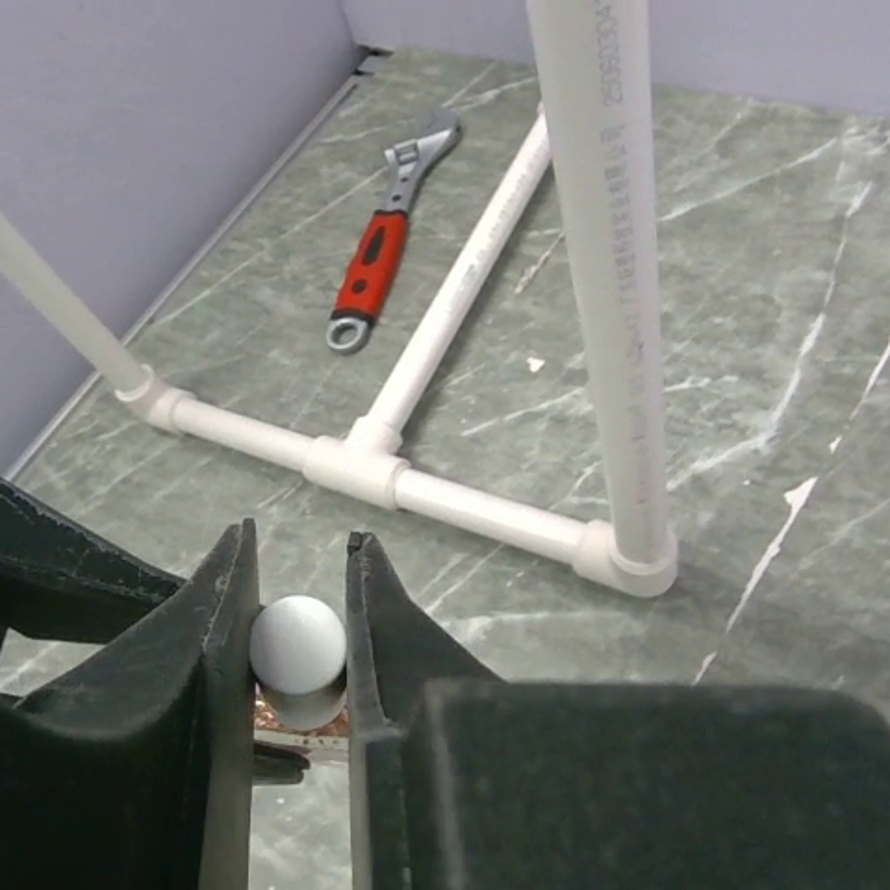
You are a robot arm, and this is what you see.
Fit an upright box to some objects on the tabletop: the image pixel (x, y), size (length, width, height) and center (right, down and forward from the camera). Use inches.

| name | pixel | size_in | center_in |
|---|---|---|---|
| red adjustable wrench | [364, 292] | [9.6, 2.0, 0.6] | [-1.7, -7.0, 25.5] |

